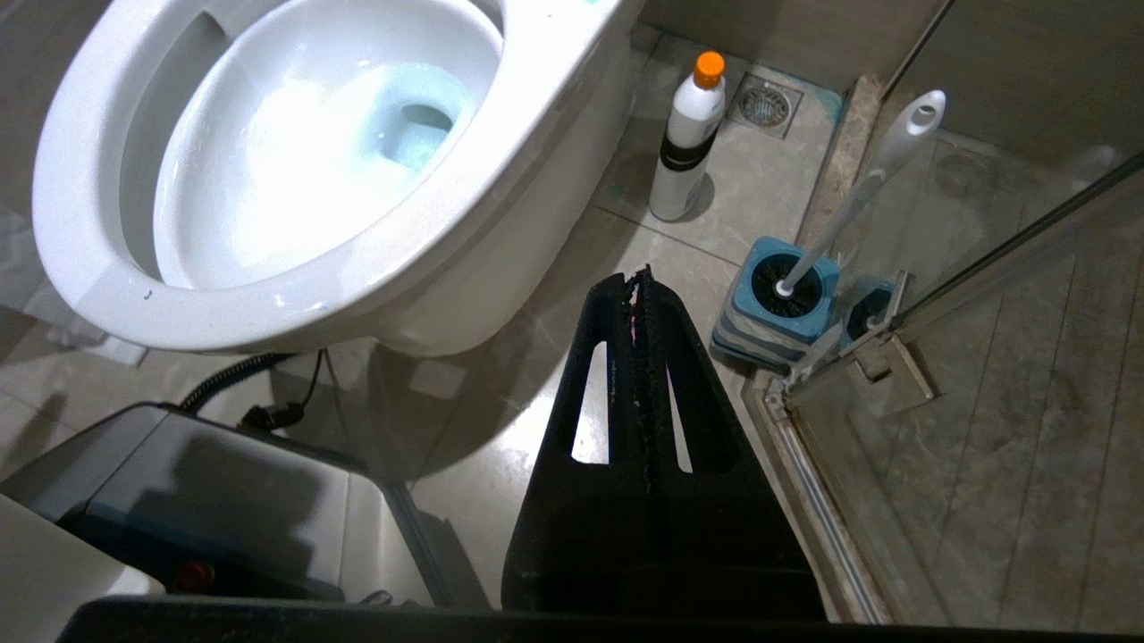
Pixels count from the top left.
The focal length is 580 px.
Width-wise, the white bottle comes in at 6 cm.
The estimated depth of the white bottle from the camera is 65 cm.
